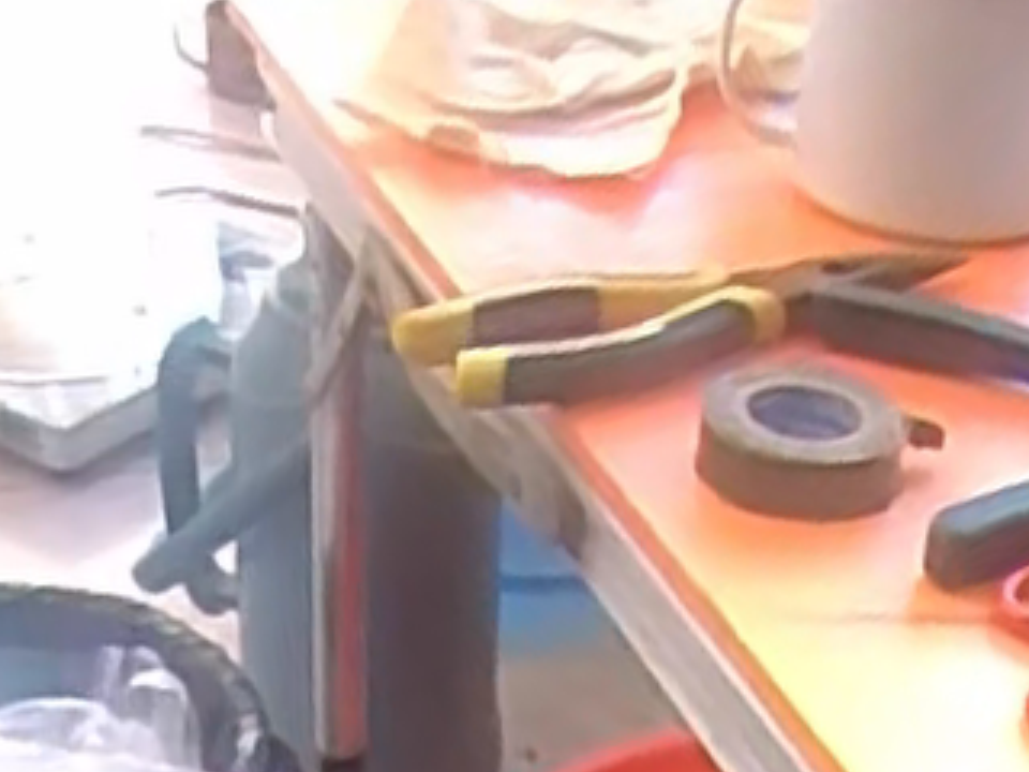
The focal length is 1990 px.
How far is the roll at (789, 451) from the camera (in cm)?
52.4
